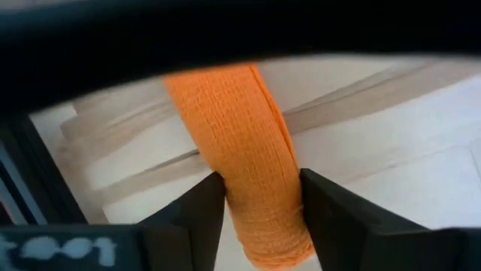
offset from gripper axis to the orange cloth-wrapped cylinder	Left 11 millimeters; up 18 millimeters.
